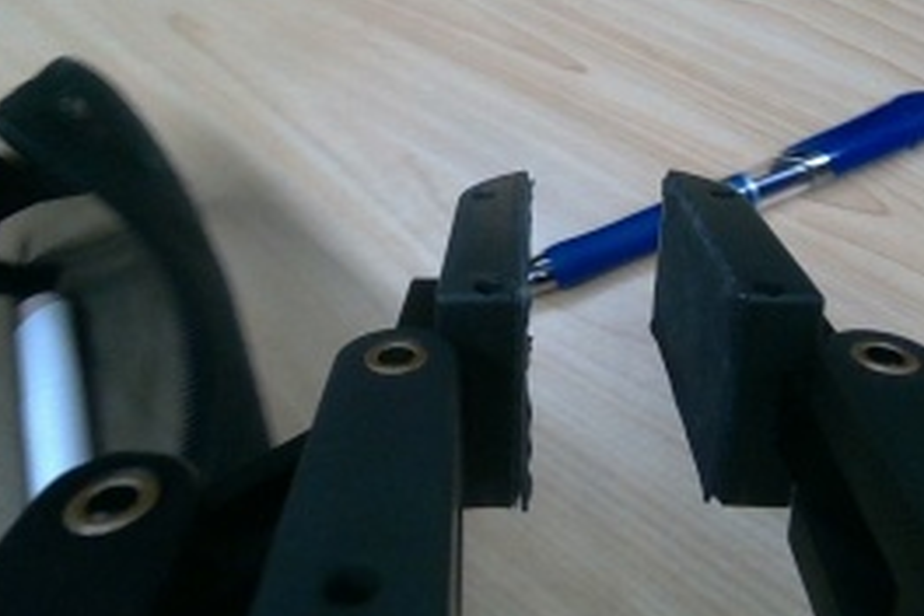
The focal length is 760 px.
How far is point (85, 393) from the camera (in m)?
0.196
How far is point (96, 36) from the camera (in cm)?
27.4
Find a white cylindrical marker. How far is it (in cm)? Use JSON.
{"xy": [50, 372], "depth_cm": 19.4}
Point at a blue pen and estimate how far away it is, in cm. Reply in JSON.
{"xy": [915, 117], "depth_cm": 21.1}
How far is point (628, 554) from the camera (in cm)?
16.5
